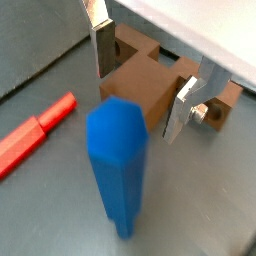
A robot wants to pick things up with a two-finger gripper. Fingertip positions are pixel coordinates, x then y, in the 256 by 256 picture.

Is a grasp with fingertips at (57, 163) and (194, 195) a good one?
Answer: Yes

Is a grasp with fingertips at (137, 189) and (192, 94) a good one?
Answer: No

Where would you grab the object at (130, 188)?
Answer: [[76, 185], [164, 173]]

